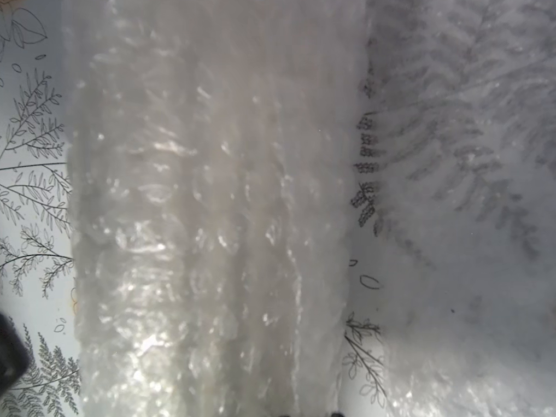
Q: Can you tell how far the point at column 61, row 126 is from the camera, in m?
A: 0.190 meters
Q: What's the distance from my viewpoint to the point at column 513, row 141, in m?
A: 0.104 meters
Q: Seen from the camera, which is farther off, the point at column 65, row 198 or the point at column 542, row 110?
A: The point at column 65, row 198
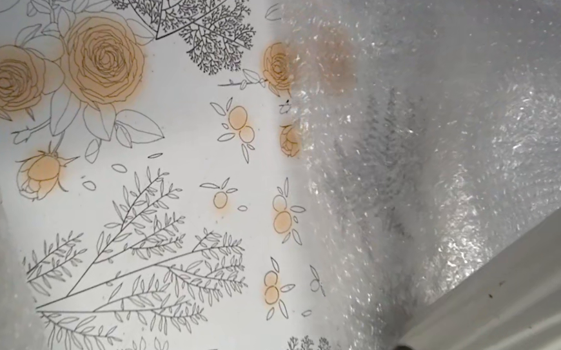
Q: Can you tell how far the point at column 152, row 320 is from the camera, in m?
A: 0.203 meters
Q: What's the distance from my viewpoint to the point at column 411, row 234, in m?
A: 0.323 meters
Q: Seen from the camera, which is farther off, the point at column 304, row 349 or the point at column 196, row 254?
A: The point at column 304, row 349
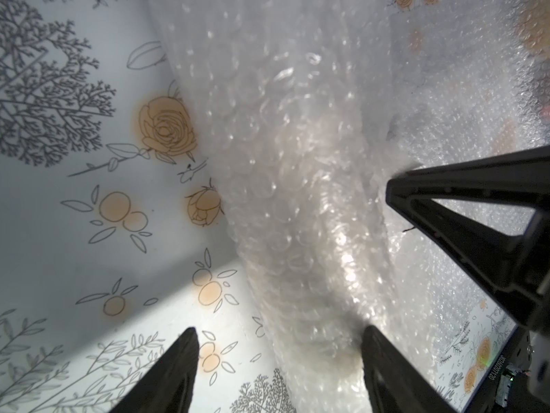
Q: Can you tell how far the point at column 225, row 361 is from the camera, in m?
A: 0.132 meters
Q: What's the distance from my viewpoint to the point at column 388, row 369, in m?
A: 0.073 meters
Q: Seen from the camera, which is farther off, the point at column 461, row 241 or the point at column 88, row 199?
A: The point at column 461, row 241
